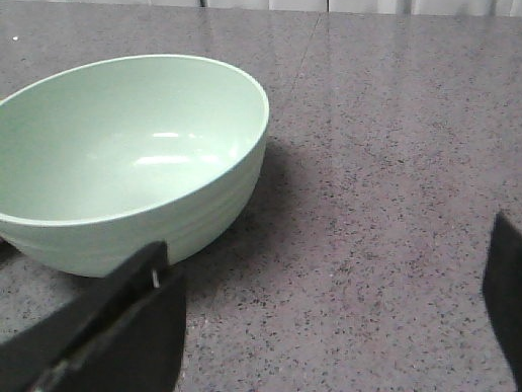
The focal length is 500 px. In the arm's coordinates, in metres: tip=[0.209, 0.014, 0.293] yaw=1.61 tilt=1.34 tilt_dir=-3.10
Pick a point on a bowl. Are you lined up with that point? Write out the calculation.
Bowl: at (126, 153)
Where the gripper would land, going straight down: below the picture
Offset right in the picture ≈ -0.173 m
Offset up in the picture ≈ 0.265 m
Picture right, in the arm's axes = (cos(yaw), sin(yaw)) = (cos(1.61), sin(1.61)) = (-0.039, 0.999)
Picture up, in the arm's axes = (-sin(yaw), cos(yaw)) = (-0.999, -0.039)
Move = offset right × picture right + offset up × picture up = -0.173 × (-0.039, 0.999) + 0.265 × (-0.999, -0.039) = (-0.258, -0.183) m
Target = tip + move = (0.209, 0.014) + (-0.258, -0.183) = (-0.049, -0.169) m
Distance to move = √((-0.258)² + (-0.183)²) = 0.316 m
Lined up (within 0.02 m)? 0.316 ≥ 0.02, so no
